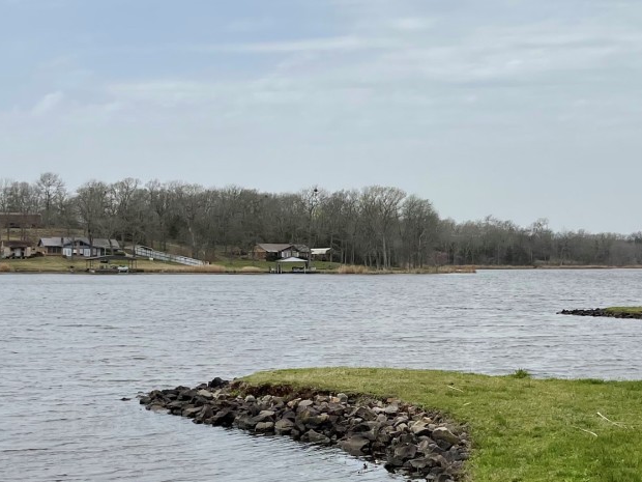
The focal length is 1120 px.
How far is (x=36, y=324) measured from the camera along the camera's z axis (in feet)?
165

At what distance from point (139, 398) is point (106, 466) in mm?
7245

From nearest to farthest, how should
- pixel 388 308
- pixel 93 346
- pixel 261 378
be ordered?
pixel 261 378 → pixel 93 346 → pixel 388 308

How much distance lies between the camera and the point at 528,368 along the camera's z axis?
29.0m

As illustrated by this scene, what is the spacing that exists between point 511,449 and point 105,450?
7.16 meters

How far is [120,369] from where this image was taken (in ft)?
100.0

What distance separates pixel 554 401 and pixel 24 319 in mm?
40712

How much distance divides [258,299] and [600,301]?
23510 mm

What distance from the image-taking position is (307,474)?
1559cm

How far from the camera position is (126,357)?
1342 inches

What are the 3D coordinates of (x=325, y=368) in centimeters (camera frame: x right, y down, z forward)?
(11, 275, 2429)

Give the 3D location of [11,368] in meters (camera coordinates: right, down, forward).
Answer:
(-8.50, 3.51, 31.28)

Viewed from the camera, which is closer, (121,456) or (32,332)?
(121,456)

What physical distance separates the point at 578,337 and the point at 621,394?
879 inches

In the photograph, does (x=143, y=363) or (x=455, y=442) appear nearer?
(x=455, y=442)

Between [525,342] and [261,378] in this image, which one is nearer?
[261,378]

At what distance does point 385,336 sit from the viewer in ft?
140

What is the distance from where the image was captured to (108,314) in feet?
191

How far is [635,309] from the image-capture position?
2062 inches

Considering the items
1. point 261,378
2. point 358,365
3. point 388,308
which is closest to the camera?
point 261,378

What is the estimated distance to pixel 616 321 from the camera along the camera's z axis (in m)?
47.9

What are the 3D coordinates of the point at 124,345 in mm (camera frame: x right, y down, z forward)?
(-6621, 3536, 38282)

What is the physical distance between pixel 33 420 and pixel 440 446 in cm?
957
